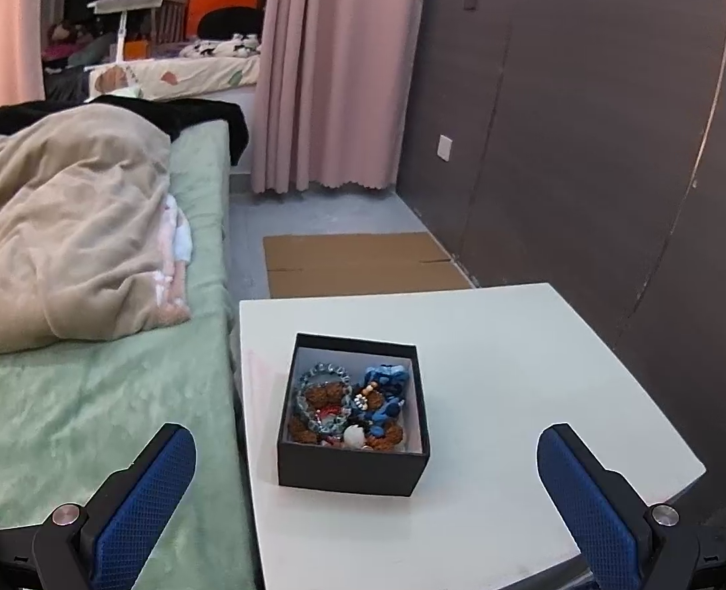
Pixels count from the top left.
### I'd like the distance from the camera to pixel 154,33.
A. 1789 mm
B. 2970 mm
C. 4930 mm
A. 1789 mm

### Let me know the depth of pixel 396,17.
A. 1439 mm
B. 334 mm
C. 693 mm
A. 1439 mm

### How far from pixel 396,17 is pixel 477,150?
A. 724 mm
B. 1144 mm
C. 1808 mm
A. 724 mm

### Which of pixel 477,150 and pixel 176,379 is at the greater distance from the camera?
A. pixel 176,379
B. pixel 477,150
B. pixel 477,150

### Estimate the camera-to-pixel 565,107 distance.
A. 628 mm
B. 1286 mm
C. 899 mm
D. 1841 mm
C. 899 mm

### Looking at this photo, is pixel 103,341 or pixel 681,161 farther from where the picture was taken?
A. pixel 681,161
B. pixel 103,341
A. pixel 681,161

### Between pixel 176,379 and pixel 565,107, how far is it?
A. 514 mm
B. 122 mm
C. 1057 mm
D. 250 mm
C. 1057 mm

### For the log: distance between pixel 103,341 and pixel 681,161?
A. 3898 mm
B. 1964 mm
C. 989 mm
C. 989 mm

